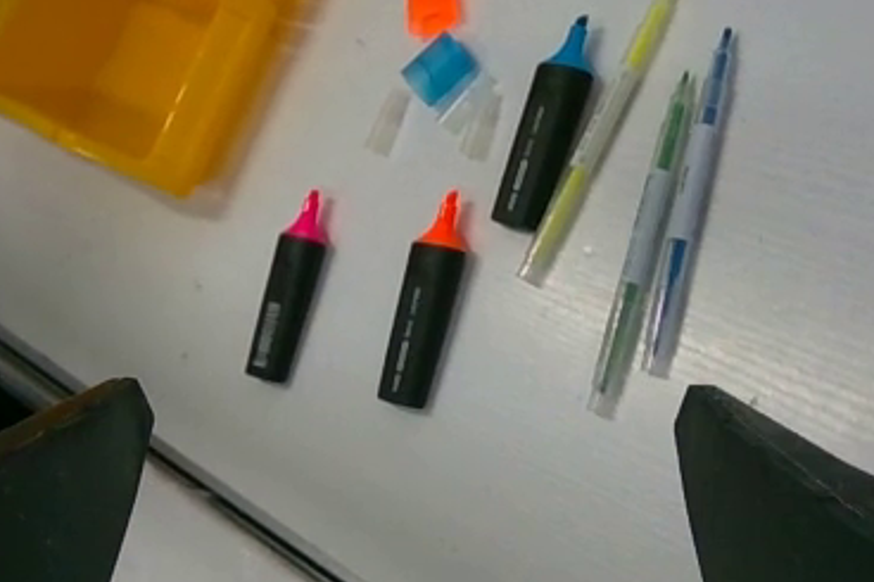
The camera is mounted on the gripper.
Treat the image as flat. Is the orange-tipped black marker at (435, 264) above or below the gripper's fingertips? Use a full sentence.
The orange-tipped black marker at (435, 264) appears above the gripper's fingertips in the image.
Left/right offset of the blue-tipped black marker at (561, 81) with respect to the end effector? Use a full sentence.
Relative to the jaws, the side-to-side position of the blue-tipped black marker at (561, 81) is 5.5 cm right.
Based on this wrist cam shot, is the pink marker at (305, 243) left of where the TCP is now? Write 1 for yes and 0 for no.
1
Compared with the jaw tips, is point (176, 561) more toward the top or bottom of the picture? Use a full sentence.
Point (176, 561) is closer to the bottom edge than the jaw tips.
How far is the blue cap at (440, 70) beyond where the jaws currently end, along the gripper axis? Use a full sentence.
Measured along the approach axis, the fingertips are short of the blue cap at (440, 70) by 28.9 cm.
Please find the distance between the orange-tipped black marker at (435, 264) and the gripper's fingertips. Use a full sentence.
From the end effector fingertips to the orange-tipped black marker at (435, 264) it is 26.7 cm.
